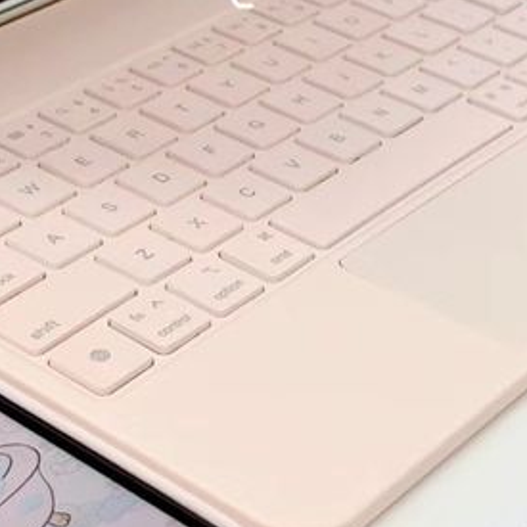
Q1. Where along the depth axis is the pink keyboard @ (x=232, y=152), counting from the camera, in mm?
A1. 619 millimetres

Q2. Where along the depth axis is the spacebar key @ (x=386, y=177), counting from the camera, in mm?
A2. 609 millimetres

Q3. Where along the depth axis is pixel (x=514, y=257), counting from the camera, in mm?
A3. 585 millimetres

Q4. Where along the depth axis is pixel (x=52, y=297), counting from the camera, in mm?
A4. 569 millimetres

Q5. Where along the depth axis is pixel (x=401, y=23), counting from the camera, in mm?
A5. 680 millimetres

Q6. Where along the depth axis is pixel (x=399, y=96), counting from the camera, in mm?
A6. 644 millimetres

